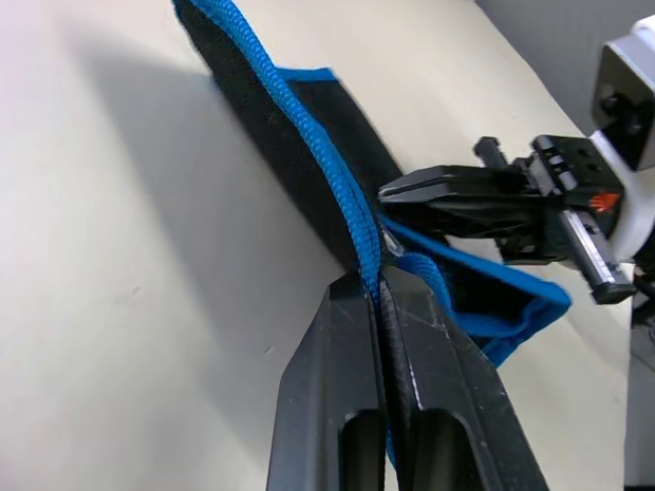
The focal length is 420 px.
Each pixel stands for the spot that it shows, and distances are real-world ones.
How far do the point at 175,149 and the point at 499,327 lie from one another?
0.159 metres

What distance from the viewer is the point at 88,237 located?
0.131m

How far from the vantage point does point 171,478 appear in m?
0.108

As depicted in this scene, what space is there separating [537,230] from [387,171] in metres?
0.083

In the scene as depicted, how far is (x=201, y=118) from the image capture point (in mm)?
186

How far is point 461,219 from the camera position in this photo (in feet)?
0.636

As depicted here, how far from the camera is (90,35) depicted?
0.572 feet

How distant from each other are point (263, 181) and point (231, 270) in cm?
5.0

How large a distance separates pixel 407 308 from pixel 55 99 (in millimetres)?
151

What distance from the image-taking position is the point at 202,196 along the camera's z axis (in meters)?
0.164

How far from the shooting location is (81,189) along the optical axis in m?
0.138

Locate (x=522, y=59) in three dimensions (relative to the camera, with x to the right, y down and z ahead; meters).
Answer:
(0.309, -0.294, 0.648)

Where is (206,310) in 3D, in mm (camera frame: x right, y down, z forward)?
(-41, 22, 140)

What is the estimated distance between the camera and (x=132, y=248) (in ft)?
0.450

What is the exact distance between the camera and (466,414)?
5.7 centimetres

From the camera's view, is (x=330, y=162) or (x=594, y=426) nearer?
(x=330, y=162)

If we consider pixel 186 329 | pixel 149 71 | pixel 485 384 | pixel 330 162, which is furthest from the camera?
pixel 149 71

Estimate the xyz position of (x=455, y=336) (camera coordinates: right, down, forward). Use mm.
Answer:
(21, 15, 69)

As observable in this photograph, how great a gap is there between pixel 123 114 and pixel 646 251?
25.4 cm

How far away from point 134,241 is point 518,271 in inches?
6.16

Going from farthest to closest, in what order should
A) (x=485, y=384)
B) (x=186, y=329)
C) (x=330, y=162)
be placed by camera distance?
(x=186, y=329)
(x=330, y=162)
(x=485, y=384)

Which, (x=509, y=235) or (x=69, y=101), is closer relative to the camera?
(x=69, y=101)

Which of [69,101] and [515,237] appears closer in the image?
[69,101]
